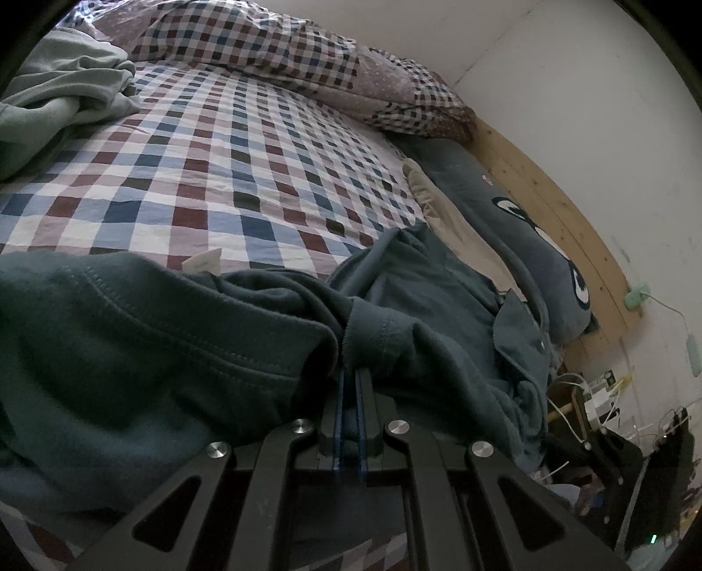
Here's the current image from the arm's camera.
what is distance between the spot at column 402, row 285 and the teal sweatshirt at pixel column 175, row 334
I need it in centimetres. 21.3 centimetres.
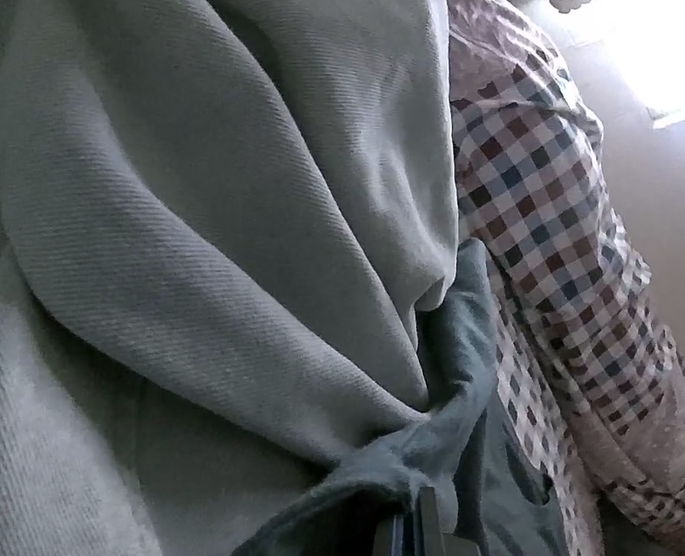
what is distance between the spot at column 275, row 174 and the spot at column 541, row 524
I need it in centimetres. 43.4 centimetres.
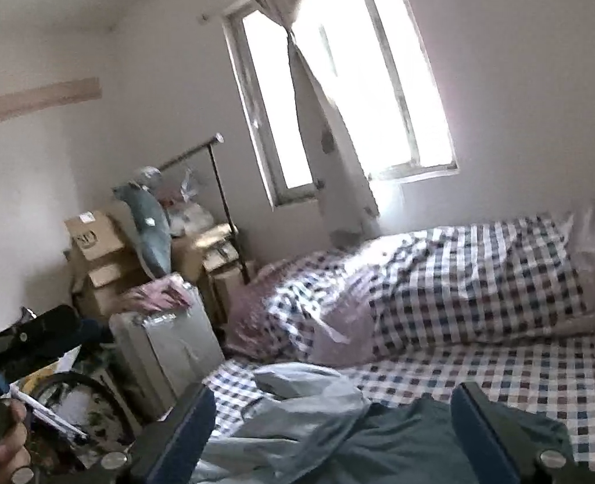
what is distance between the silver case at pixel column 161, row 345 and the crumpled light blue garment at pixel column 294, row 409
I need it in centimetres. 96.0 centimetres.
